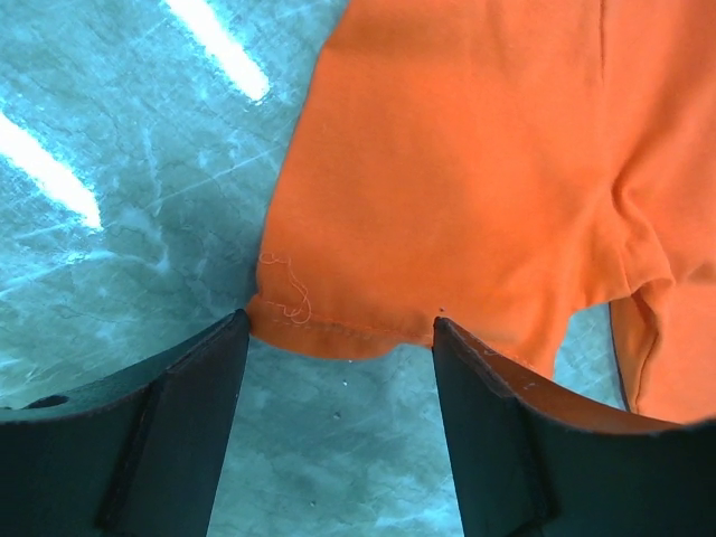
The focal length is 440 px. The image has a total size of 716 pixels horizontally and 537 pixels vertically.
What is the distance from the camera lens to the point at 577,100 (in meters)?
0.18

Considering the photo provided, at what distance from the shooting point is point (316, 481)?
192 mm

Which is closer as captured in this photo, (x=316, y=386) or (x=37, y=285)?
(x=37, y=285)

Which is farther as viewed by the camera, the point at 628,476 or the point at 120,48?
the point at 120,48

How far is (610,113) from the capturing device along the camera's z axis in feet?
0.60

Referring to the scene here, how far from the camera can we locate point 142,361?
0.324 ft

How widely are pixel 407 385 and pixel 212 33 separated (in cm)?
15.3

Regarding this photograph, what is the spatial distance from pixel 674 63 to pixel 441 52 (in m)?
0.11

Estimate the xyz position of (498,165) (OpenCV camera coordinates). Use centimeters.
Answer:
(5.6, -4.2, 17.3)

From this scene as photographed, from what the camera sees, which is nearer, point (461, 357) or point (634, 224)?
point (461, 357)

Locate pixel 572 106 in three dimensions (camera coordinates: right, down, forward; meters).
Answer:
(0.088, -0.067, 0.176)

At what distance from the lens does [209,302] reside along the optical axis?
0.506 feet

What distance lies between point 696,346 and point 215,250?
10.96 inches

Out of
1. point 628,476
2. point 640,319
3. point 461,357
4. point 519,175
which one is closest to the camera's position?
point 628,476

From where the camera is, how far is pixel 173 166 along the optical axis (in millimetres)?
138

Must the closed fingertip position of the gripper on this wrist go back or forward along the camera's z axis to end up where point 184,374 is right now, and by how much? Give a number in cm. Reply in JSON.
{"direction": "back", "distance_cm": 5.4}

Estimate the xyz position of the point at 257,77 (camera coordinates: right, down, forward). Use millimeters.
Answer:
(-31, -62, 139)

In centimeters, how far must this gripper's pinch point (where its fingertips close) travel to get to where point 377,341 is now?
3.2

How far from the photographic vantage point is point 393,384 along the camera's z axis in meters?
0.19

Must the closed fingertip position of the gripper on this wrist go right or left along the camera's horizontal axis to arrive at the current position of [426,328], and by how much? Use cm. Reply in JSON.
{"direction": "right", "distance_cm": 3.5}

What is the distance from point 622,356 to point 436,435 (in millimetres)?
108

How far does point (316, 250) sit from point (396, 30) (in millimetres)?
79

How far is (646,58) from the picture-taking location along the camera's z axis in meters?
0.18

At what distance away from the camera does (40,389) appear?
143 millimetres

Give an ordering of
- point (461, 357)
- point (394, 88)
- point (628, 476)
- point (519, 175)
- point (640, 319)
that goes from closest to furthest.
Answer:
1. point (628, 476)
2. point (461, 357)
3. point (394, 88)
4. point (519, 175)
5. point (640, 319)

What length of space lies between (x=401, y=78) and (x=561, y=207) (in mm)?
88

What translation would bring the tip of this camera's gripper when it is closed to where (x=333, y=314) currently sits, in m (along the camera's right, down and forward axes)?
(-0.003, -0.001, 0.017)
